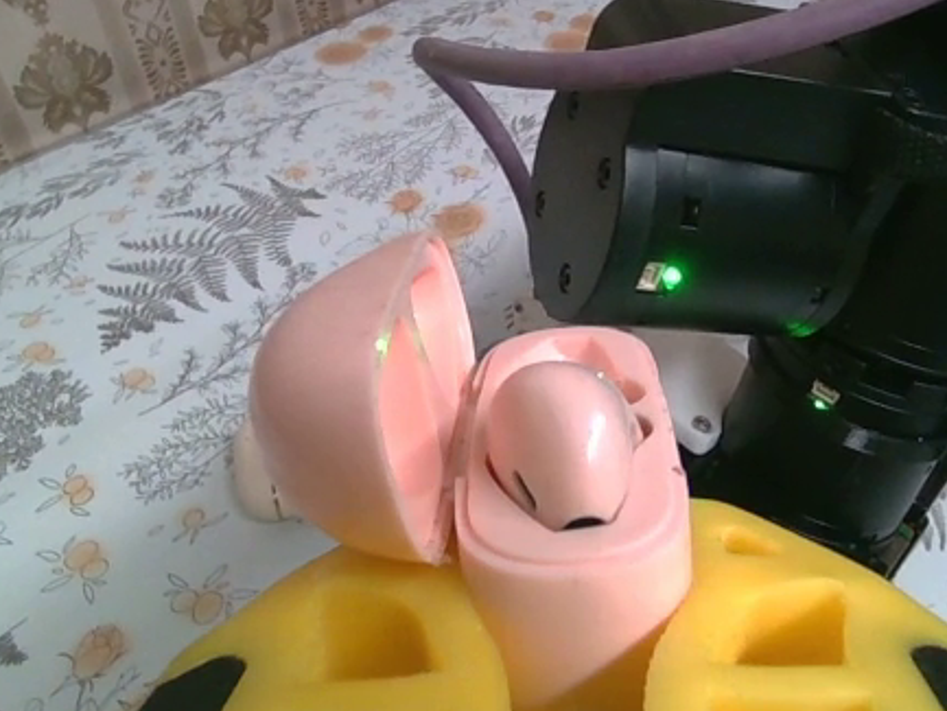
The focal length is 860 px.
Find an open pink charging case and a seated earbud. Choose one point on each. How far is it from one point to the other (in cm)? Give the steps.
Open pink charging case: at (576, 624), depth ~ 6.5 cm
Seated earbud: at (558, 449), depth ~ 6.8 cm
Offset in the image plane ~ 1.3 cm
Depth offset = 6.8 - 6.5 = 0.3 cm
Straight-line distance = sqrt(offset in the image plane**2 + depth offset**2) = sqrt(1.3**2 + 0.3**2) = 1.3 cm
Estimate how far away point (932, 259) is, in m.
0.191
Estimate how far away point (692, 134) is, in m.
0.160
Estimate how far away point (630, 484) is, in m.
0.072
